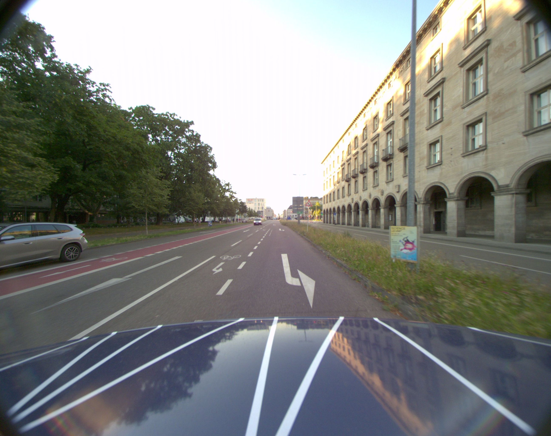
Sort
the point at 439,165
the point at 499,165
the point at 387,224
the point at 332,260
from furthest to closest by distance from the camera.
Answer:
the point at 387,224
the point at 439,165
the point at 499,165
the point at 332,260

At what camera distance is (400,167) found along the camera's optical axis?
23.1 meters

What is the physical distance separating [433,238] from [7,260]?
77.3 feet

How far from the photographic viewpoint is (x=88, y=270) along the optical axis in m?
6.76

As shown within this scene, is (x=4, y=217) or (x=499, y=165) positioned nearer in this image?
(x=499, y=165)

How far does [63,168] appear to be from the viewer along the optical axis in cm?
1236

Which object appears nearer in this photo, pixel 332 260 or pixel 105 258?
pixel 332 260

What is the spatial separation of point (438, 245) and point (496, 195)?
5346 mm

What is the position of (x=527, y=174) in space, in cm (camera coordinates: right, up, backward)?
(1496, 274, -1154)

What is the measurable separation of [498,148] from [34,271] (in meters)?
25.0

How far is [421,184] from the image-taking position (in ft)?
64.9

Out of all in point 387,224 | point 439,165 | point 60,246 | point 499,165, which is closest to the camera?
point 60,246

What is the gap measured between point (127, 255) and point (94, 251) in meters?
3.40

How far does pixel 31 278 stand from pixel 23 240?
1773mm

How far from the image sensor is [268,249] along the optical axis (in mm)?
10110

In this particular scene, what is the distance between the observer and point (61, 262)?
7.45m

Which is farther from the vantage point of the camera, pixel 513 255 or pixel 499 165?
pixel 499 165

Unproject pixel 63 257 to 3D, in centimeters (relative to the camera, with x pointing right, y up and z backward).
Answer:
(-821, -144, -745)

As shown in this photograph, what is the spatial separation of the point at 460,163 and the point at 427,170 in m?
3.47

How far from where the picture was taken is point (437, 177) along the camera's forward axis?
698 inches

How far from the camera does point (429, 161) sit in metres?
18.7

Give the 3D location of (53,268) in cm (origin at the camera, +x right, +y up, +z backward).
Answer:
(-846, -181, -733)

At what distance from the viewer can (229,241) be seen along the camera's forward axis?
14.8m
